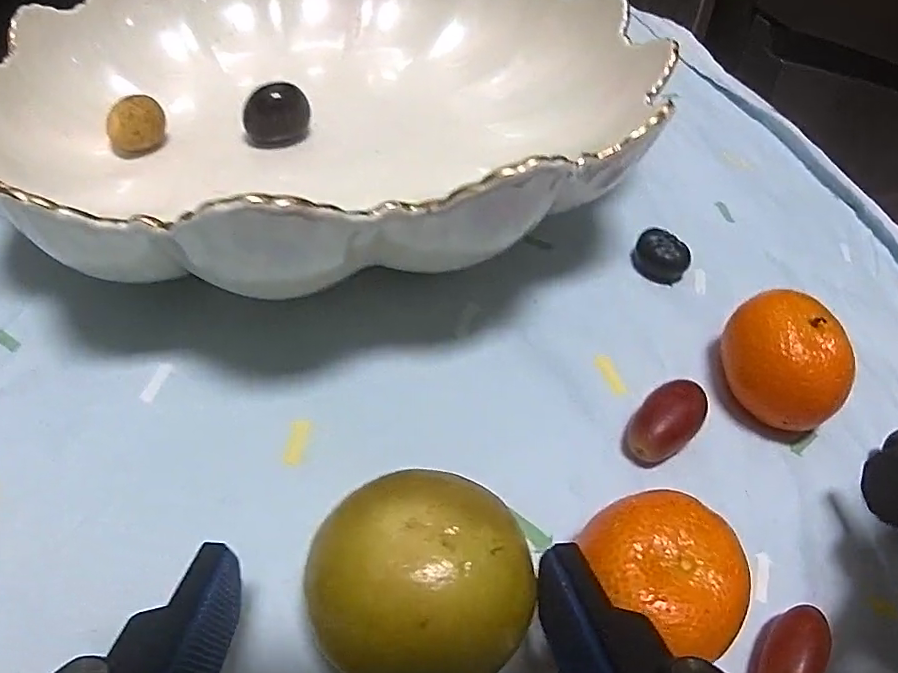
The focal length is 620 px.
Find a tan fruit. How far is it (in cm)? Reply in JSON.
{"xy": [136, 125], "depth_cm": 22.6}
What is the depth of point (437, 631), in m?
0.101
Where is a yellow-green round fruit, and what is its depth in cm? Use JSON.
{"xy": [421, 588], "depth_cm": 10.3}
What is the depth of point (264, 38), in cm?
28.8
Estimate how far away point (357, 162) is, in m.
0.233
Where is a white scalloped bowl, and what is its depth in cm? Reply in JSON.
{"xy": [396, 18], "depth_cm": 29.1}
